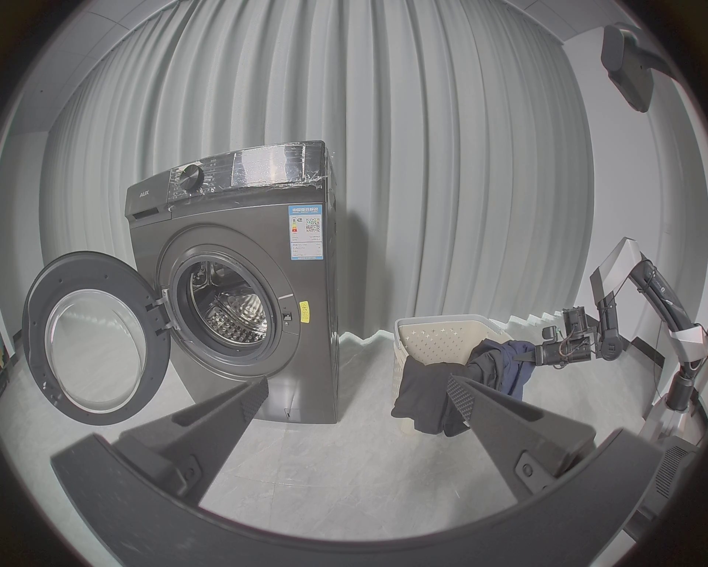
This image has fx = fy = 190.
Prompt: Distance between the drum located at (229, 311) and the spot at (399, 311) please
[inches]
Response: approx. 33.9 in

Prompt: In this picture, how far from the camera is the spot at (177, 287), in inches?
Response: approx. 15.9 in

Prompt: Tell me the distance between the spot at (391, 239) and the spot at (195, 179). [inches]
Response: approx. 34.0 in

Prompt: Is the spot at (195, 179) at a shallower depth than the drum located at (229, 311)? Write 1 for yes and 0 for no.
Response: 1

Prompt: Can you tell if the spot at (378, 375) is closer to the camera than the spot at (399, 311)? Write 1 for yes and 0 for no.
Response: 1

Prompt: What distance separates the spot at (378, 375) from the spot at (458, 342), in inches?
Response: approx. 15.6 in

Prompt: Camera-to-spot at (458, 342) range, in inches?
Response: approx. 27.1 in

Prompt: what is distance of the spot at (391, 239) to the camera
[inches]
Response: approx. 38.6 in

